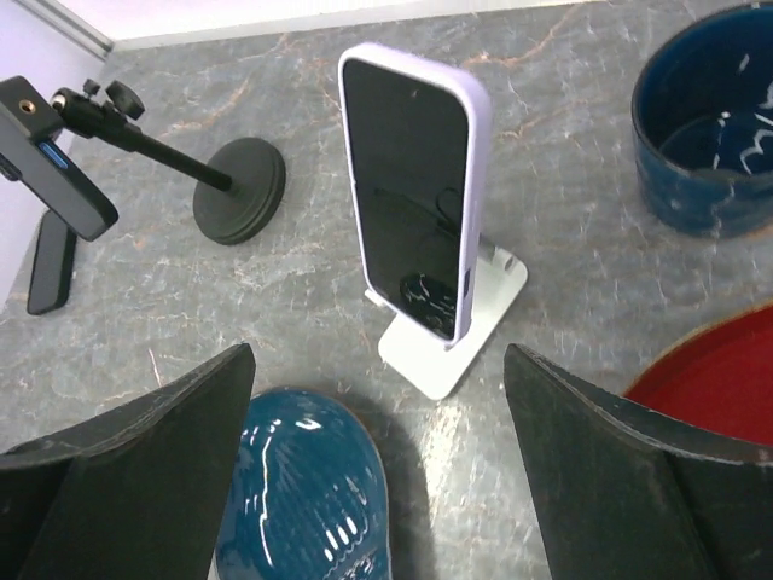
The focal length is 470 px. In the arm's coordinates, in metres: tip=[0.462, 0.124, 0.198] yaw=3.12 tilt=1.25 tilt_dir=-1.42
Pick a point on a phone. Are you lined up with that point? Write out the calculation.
Phone: pixel (417, 114)
Going straight down, the gripper lands at: (512, 409)
Offset right in the picture ≈ 0.013 m (measured in the arm's xy plane; from this camera angle, the point appears left of the landing spot)
Offset up in the picture ≈ 0.094 m
Picture right, in the arm's axes = (cos(yaw), sin(yaw)) = (cos(3.12), sin(3.12)) = (-1.000, 0.022)
Picture up, in the arm's axes = (-sin(yaw), cos(yaw)) = (-0.022, -1.000)
Move = offset right × picture right + offset up × picture up = 0.013 × (-1.000, 0.022) + 0.094 × (-0.022, -1.000) = (-0.015, -0.094) m
New position = tip + move = (0.462, 0.124) + (-0.015, -0.094) = (0.447, 0.030) m
Length of the move = √((-0.015)² + (-0.094)²) = 0.095 m
Lined up (within 0.02 m)? 0.095 ≥ 0.02, so no
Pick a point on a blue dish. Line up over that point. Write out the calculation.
Blue dish: pixel (307, 508)
Going straight down, the gripper lands at: (512, 409)
Offset right in the picture ≈ -0.153 m
Offset up in the picture ≈ -0.062 m
Picture right, in the arm's axes = (cos(yaw), sin(yaw)) = (cos(3.12), sin(3.12)) = (-1.000, 0.022)
Picture up, in the arm's axes = (-sin(yaw), cos(yaw)) = (-0.022, -1.000)
Move = offset right × picture right + offset up × picture up = -0.153 × (-1.000, 0.022) + (-0.062) × (-0.022, -1.000) = (0.154, 0.059) m
New position = tip + move = (0.462, 0.124) + (0.154, 0.059) = (0.616, 0.183) m
Length of the move = √(0.154² + 0.059²) = 0.165 m
Lined up to begin with (within 0.02 m)? 0.165 ≥ 0.02, so no
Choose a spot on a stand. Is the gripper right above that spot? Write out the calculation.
Stand: pixel (408, 349)
Going straight down, the gripper lands at: (512, 409)
Offset right in the picture ≈ -0.067 m
Offset up in the picture ≈ 0.044 m
Picture right, in the arm's axes = (cos(yaw), sin(yaw)) = (cos(3.12), sin(3.12)) = (-1.000, 0.022)
Picture up, in the arm's axes = (-sin(yaw), cos(yaw)) = (-0.022, -1.000)
Move = offset right × picture right + offset up × picture up = -0.067 × (-1.000, 0.022) + 0.044 × (-0.022, -1.000) = (0.066, -0.045) m
New position = tip + move = (0.462, 0.124) + (0.066, -0.045) = (0.528, 0.079) m
Length of the move = √(0.066² + (-0.045)²) = 0.080 m
Lined up (within 0.02 m)? 0.080 ≥ 0.02, so no
